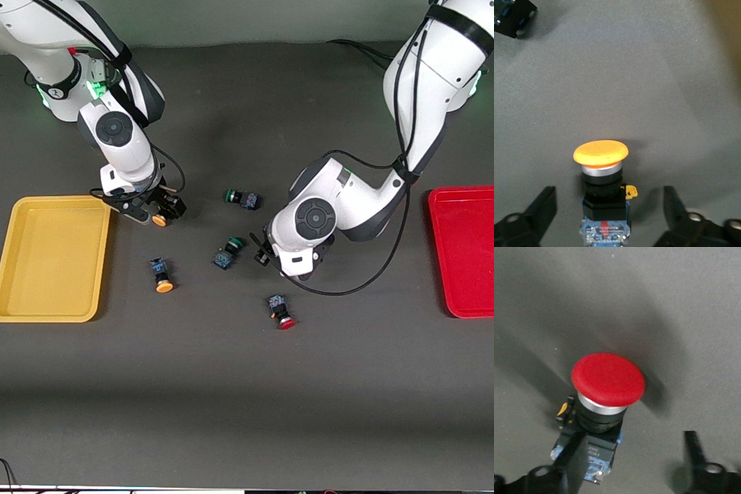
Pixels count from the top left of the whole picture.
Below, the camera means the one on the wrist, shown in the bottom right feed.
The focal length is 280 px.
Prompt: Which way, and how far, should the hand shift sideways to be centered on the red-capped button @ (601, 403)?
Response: It comes to 1.5 cm to the left.

